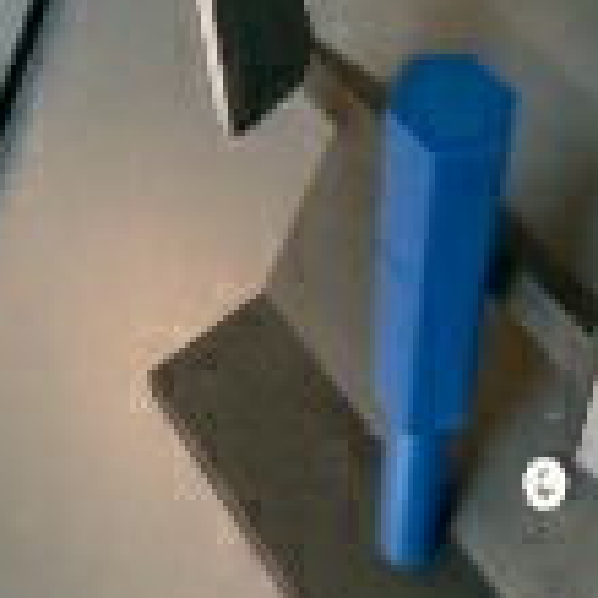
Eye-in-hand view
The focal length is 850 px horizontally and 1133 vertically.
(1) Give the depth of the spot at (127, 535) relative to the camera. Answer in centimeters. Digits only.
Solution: 29.9
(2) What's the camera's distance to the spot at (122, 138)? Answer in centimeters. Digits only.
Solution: 31.5
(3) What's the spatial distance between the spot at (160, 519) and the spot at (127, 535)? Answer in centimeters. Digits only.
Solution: 1.7
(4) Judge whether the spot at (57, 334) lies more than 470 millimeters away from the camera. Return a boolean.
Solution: False
